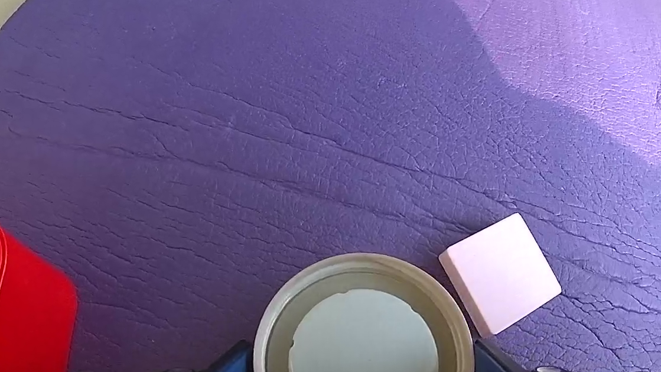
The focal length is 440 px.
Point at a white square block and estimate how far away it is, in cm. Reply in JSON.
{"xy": [501, 276], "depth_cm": 17.8}
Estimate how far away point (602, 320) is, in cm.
19.0
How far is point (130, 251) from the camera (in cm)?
17.6
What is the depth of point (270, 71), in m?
0.221
